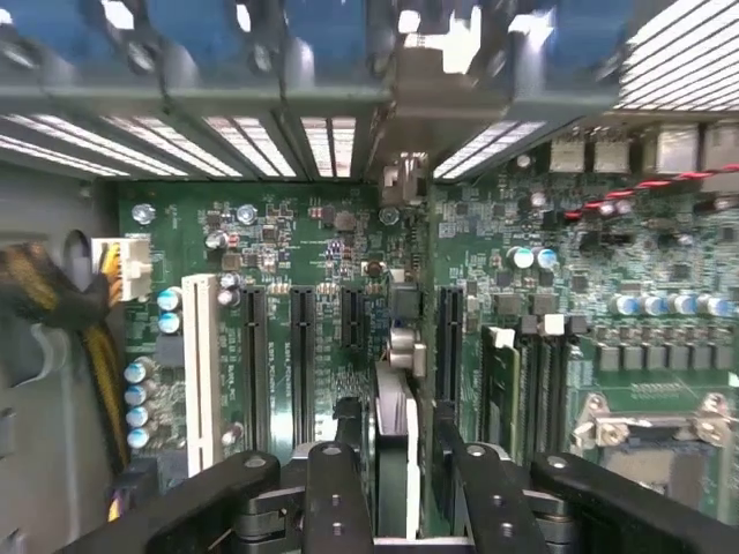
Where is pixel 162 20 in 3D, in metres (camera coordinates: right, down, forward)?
(-0.031, -0.039, 0.067)

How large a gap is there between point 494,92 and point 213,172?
11.3 centimetres

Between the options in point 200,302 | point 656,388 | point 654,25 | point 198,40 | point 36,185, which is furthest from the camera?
point 656,388

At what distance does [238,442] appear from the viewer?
0.625ft

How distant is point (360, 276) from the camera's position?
0.191 m

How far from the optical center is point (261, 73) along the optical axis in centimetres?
7.8

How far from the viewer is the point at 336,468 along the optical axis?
9.9cm

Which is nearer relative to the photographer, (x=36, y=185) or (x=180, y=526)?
(x=180, y=526)

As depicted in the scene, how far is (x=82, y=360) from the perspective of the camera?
0.557 ft

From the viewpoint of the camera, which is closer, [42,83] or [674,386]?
[42,83]

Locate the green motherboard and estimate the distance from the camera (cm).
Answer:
(289,242), 18.8 cm

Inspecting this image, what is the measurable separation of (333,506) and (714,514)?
217mm

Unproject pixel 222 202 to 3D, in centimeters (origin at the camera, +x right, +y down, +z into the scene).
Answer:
(-6.0, -3.3, 18.5)

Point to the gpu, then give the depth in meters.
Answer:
[398,382], 0.138 meters

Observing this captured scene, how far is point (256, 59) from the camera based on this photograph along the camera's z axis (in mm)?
76

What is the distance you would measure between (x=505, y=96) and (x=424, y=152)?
0.040m

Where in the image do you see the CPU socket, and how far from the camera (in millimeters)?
[654,433], 202 millimeters

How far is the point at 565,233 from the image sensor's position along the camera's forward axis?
0.194 m

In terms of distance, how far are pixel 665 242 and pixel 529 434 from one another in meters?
0.102

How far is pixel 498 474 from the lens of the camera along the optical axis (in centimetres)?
9.7
